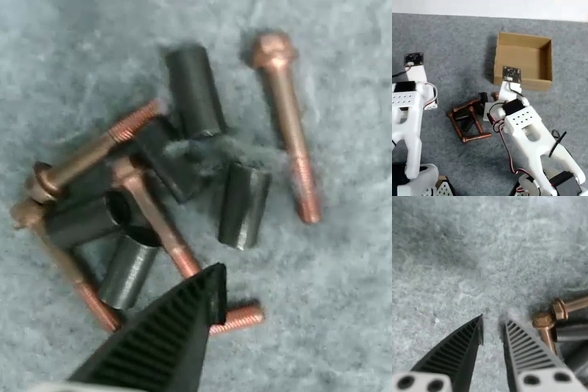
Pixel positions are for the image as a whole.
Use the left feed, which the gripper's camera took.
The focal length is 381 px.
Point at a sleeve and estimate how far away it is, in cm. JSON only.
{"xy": [243, 203], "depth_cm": 15.3}
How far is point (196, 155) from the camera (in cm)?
16.6
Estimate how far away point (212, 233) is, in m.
0.171
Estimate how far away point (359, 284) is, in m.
0.162
